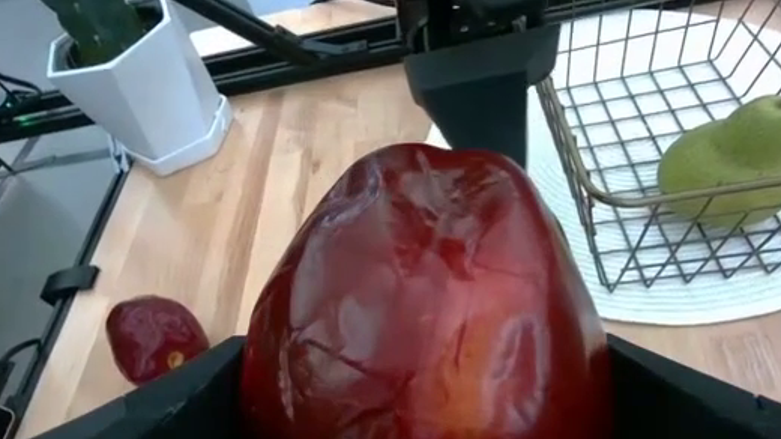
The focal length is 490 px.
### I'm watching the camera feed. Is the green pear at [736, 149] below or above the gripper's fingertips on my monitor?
above

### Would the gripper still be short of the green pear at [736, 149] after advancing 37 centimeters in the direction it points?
no

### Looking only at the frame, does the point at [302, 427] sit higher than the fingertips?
no

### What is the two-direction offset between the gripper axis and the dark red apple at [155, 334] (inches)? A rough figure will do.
7 inches left; 4 inches down

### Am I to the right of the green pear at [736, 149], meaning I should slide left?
no

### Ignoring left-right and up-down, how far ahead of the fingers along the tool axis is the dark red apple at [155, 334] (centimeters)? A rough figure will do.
roughly 21 centimeters

